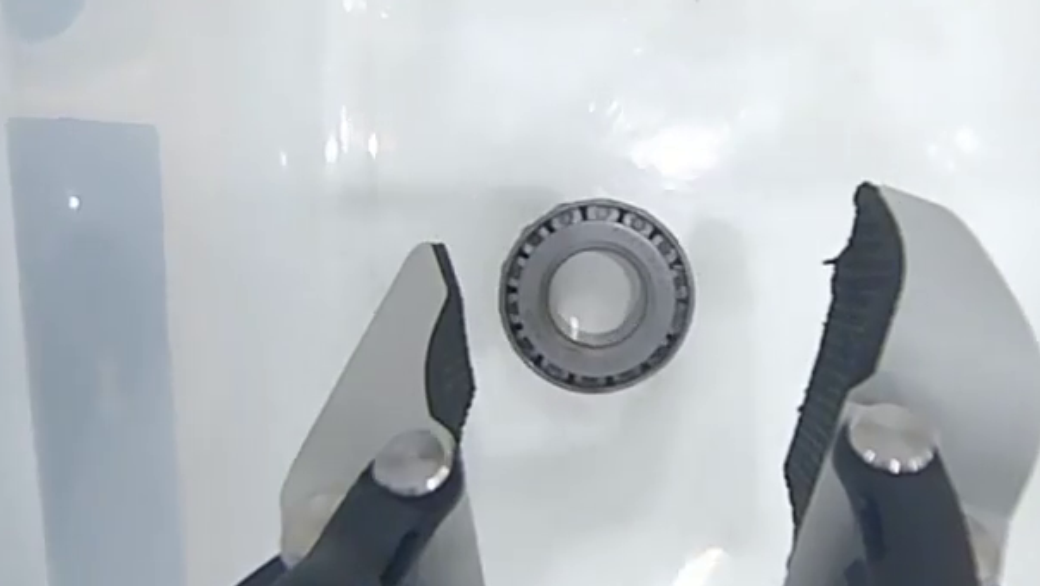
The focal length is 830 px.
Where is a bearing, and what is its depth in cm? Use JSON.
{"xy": [594, 299], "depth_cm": 16.9}
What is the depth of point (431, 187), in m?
0.173
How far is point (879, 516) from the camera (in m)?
0.079
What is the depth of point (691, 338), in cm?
17.8
